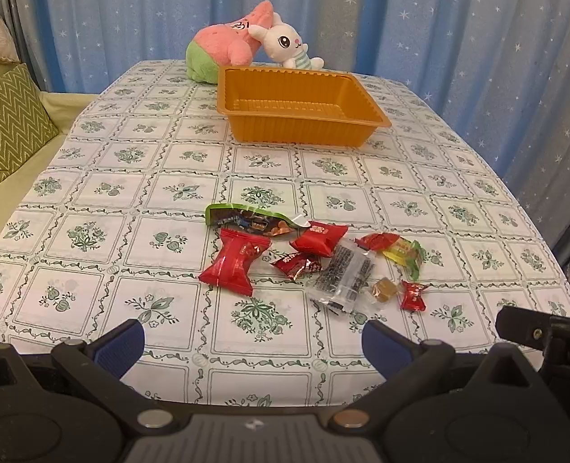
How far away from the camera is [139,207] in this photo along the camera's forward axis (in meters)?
0.37

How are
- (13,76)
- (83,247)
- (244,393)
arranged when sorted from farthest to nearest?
(13,76), (83,247), (244,393)

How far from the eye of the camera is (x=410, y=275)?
0.35 m

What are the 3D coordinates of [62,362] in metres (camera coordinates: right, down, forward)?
(-0.060, 0.036, 0.071)

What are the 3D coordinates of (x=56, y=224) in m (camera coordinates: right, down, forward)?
(-0.271, -0.010, 0.334)

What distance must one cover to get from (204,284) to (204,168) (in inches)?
7.79

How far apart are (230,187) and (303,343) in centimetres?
22.9

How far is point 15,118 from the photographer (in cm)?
88.5

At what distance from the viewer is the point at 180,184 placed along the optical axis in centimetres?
41.4

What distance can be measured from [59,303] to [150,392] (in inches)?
5.09

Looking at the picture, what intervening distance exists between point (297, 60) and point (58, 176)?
0.56m

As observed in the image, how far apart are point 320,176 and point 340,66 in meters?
0.60

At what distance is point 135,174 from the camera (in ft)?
1.38

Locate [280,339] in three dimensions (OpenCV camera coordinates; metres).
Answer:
(-0.003, 0.093, 0.280)

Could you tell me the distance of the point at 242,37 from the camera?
2.099 ft

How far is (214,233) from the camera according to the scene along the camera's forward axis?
362 millimetres

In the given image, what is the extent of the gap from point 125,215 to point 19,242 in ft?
0.46

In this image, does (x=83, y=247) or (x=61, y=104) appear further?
(x=61, y=104)

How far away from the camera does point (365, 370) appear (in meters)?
0.27

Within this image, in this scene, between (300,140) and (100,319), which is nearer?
(100,319)

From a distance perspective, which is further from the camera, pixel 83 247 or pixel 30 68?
pixel 30 68

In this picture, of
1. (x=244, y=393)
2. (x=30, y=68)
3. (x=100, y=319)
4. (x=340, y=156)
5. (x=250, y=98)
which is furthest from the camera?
(x=30, y=68)

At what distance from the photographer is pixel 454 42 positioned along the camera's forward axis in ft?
2.78
